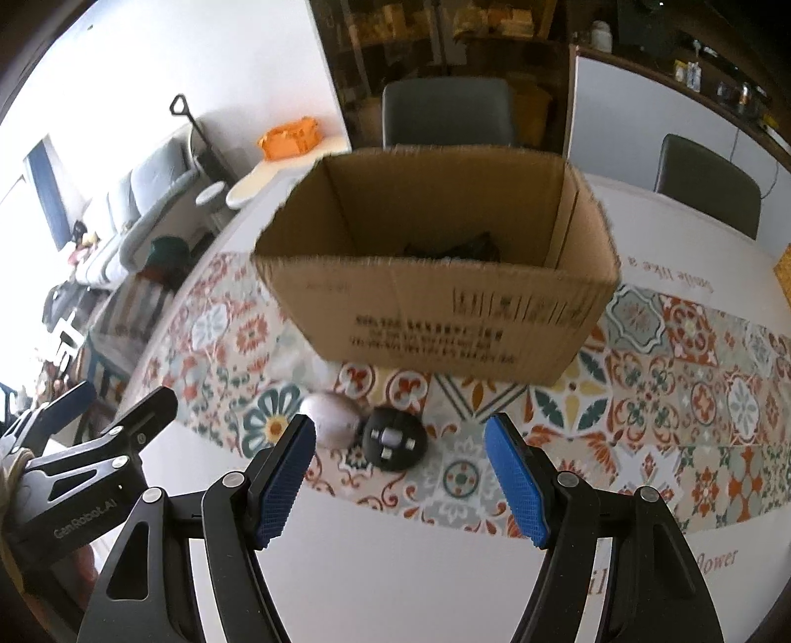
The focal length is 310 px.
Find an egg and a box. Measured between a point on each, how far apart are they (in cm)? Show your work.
Egg: pixel (332, 420), depth ~ 24.6 cm
Box: pixel (445, 296), depth ~ 17.3 cm
Difference across the image ~ 12.4 cm
Depth difference = 24.6 - 17.3 = 7.3 cm
Total distance = sqrt(difference across the image**2 + depth difference**2) = sqrt(12.4**2 + 7.3**2) = 14.4 cm
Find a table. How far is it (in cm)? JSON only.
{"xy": [396, 569], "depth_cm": 19.6}
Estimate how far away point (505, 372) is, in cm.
24.4
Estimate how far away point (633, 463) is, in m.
0.200
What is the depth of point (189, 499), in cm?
6.5
